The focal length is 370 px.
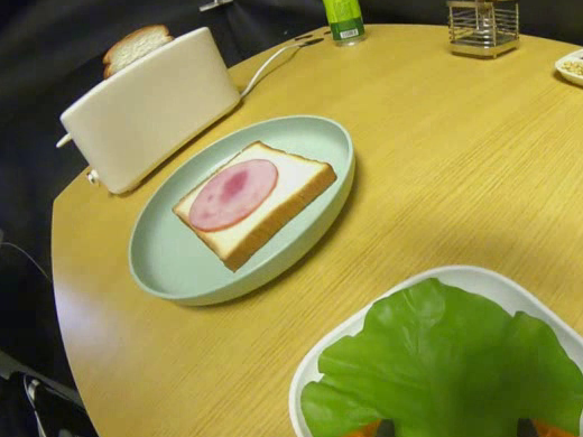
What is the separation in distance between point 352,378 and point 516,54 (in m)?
0.516

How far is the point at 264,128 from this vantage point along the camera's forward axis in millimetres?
356

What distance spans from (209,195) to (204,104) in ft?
0.780

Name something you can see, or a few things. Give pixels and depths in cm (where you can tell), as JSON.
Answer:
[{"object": "green-labelled bottle", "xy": [341, 3]}, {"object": "pale green plate", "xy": [162, 270], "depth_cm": 29.2}, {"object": "broad green lettuce leaf", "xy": [450, 365]}, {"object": "cream toaster", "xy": [151, 109]}, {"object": "bread slice", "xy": [292, 186], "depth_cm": 27.4}, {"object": "wire holder", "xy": [484, 25]}]

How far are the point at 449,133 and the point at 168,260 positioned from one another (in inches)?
10.83

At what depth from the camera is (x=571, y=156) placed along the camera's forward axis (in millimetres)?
229

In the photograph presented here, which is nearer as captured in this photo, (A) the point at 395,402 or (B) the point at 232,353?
(A) the point at 395,402

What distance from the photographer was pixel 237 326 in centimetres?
23.8

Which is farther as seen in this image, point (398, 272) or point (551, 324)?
point (398, 272)

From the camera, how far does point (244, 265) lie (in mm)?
261

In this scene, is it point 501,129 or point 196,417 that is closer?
point 196,417

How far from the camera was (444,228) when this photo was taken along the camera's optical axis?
22.9 centimetres

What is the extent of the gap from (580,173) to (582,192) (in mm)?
26

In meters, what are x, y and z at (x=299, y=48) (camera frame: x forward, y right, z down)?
(0.730, -0.027, -0.417)

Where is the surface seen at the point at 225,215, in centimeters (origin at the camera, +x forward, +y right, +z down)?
(28.2, -5.1, -0.4)

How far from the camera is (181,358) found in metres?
0.243

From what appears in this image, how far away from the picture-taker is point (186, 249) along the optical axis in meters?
0.306

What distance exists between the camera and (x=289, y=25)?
3.322ft
